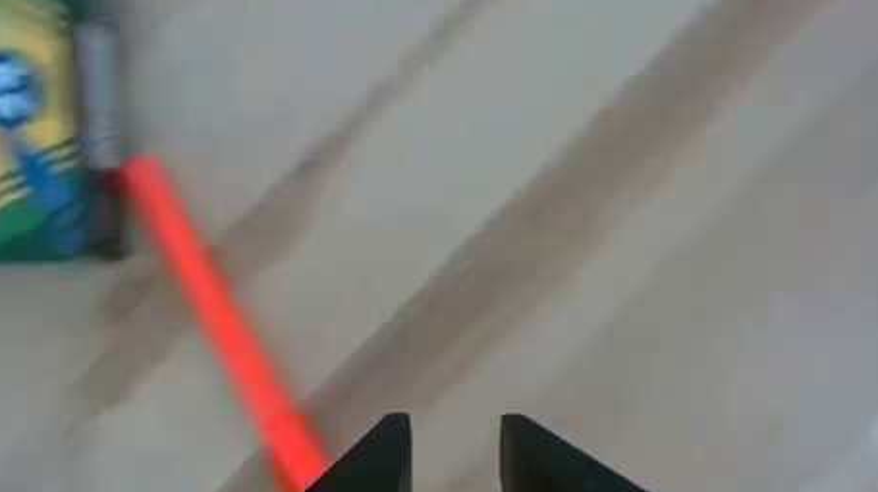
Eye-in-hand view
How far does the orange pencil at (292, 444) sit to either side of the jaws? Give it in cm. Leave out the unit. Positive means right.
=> -4.1
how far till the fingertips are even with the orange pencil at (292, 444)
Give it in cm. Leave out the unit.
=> 5.7
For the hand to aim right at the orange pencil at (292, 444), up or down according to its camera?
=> down
